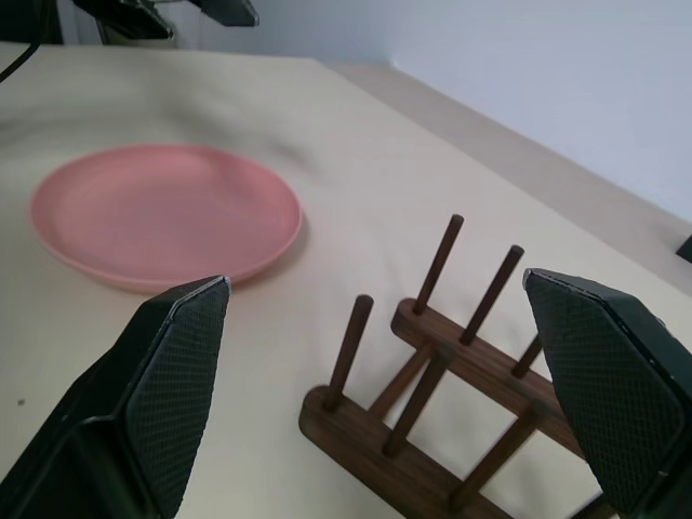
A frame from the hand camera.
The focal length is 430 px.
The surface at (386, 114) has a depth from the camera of sixty-five centimetres.
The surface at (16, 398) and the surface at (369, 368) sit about eighteen centimetres from each other.
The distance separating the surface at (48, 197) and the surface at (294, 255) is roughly eighteen centimetres.
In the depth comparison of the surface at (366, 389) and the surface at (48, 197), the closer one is the surface at (366, 389).
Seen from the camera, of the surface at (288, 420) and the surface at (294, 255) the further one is the surface at (294, 255).
